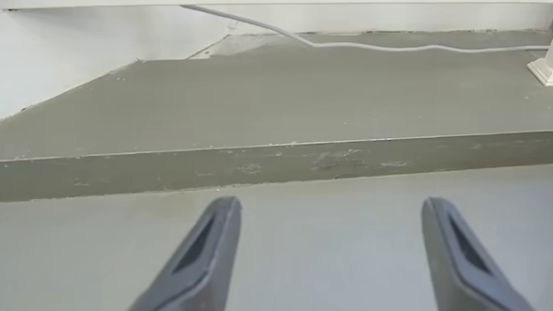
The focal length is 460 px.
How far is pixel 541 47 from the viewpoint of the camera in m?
0.87

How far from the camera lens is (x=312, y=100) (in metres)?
0.74

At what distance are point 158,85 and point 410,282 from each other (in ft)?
1.63

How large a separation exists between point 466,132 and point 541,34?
42.6cm

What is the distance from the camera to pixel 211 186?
0.69 metres

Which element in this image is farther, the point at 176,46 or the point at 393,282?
the point at 176,46

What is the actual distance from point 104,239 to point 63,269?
0.203 ft

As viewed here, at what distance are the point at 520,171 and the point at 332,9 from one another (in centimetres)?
45.2

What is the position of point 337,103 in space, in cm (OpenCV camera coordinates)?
(9.6, -8.2, 72.9)

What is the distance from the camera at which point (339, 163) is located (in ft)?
2.24

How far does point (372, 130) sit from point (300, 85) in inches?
6.20

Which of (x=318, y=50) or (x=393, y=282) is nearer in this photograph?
(x=393, y=282)

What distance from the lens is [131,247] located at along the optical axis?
614mm

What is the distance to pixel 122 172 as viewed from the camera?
0.66 m

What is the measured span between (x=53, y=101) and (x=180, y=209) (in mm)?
268

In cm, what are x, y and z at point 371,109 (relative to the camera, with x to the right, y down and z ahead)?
(14.9, -7.3, 72.1)

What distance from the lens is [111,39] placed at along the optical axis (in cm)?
77.7

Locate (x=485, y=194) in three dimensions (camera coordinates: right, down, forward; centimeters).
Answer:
(31.8, 5.8, 67.6)

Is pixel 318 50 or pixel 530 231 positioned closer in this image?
pixel 530 231

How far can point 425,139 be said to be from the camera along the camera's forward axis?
67.0 cm

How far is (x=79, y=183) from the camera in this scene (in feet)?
2.18
